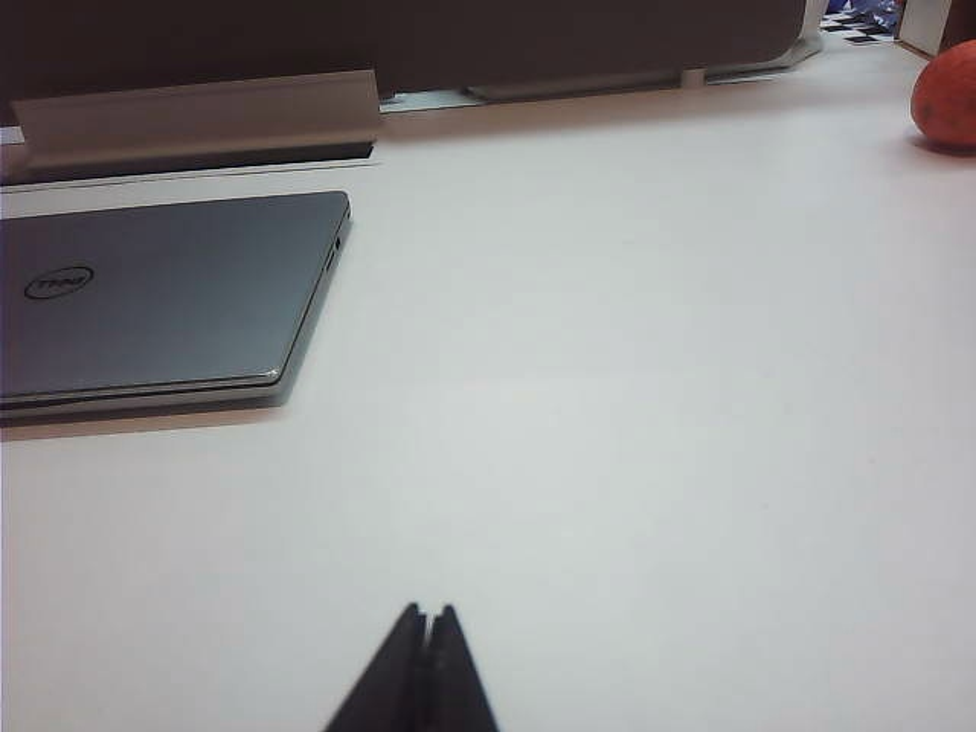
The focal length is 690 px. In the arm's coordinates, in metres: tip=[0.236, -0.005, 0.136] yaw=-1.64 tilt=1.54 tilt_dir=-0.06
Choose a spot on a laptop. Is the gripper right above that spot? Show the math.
Laptop: at (180, 305)
Spot straight below the gripper: below the picture
Error right in the picture ≈ -0.181 m
Error up in the picture ≈ 0.277 m
Picture right, in the arm's axes = (cos(yaw), sin(yaw)) = (cos(-1.64), sin(-1.64)) = (-0.069, -0.998)
Picture up, in the arm's axes = (-sin(yaw), cos(yaw)) = (0.998, -0.069)
Move = error right × picture right + error up × picture up = -0.181 × (-0.069, -0.998) + 0.277 × (0.998, -0.069) = (0.289, 0.162) m
New position = tip + move = (0.236, -0.005) + (0.289, 0.162) = (0.525, 0.157) m
Distance to move = √(0.289² + 0.162²) = 0.331 m
Lined up (within 0.02 m)? 0.331 ≥ 0.02, so no
